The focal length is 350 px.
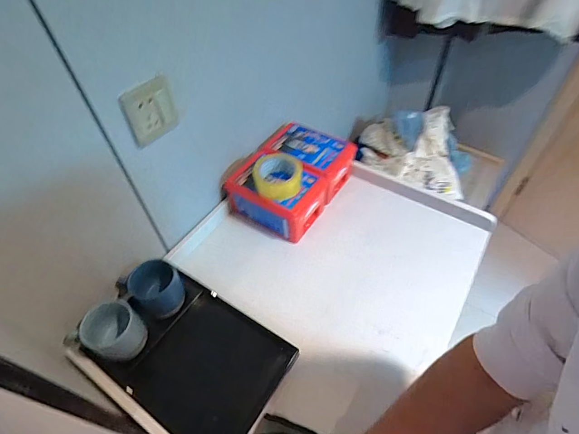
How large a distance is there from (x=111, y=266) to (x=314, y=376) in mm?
424

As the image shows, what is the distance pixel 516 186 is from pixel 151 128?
169.5 centimetres

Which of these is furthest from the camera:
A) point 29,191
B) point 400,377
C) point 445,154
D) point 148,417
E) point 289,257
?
point 445,154

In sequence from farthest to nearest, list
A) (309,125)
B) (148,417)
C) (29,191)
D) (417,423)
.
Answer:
(309,125)
(148,417)
(29,191)
(417,423)

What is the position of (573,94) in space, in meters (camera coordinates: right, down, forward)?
(1.076, -0.466, 1.322)

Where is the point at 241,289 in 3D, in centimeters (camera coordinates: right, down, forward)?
(-10.0, 15.1, 72.9)

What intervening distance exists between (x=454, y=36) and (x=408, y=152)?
0.419m

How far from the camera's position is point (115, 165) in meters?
0.564

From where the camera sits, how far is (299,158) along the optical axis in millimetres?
828

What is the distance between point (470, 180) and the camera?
1.478 metres

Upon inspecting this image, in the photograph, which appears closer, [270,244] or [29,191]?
[29,191]

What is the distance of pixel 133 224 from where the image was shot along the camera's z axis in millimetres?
651

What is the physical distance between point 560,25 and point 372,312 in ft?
3.367

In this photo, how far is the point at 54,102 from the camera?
457 mm

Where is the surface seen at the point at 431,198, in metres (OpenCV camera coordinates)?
(0.349, -0.045, 0.860)

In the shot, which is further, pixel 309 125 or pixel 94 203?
pixel 309 125

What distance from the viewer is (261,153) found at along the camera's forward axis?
853 mm

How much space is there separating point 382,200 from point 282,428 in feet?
1.816

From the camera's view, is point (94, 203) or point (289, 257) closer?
point (94, 203)

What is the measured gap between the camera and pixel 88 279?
63.2 centimetres

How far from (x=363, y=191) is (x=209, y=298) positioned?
0.462 metres

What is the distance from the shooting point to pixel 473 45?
1225mm

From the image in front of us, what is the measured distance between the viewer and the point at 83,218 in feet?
1.886
